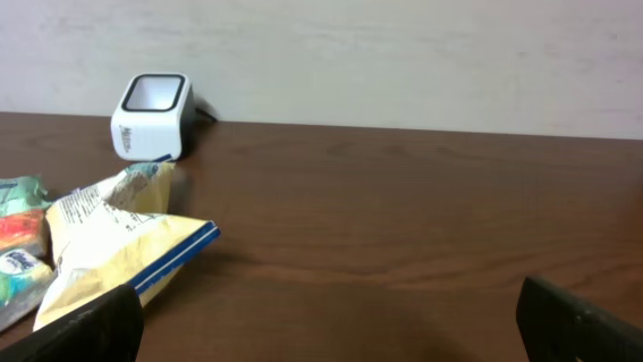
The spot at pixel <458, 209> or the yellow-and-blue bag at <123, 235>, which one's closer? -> The yellow-and-blue bag at <123, 235>
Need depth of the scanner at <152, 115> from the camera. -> Approx. 0.465m
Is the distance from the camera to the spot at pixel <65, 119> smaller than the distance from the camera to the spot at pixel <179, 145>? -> No
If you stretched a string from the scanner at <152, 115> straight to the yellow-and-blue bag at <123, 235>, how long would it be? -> Approx. 0.257m
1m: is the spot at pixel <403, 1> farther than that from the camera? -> No
